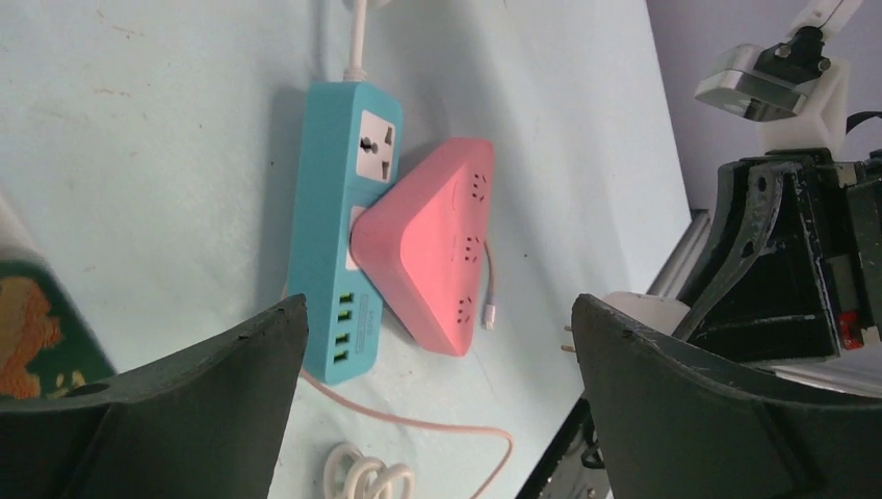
Which way — left or right — should the gripper slide to line up with the plug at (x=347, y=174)?
(A) left (B) right
Answer:
(A) left
gripper goes 0.05 metres forward, fingertips short of the plug?
(A) Yes (B) No
Answer:
(A) Yes
If the pink power strip stays put, must the gripper move to the right to align with it?
(A) Yes (B) No
Answer:
(B) No
